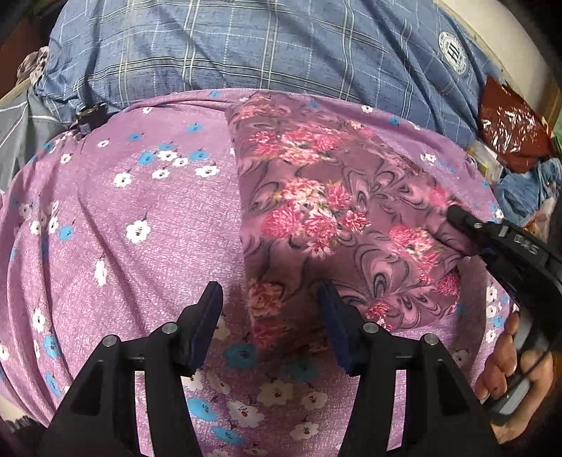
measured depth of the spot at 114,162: 0.202m.
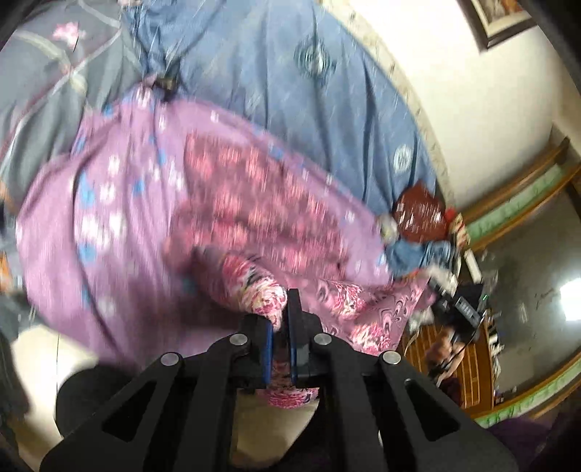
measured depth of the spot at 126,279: 0.188m.
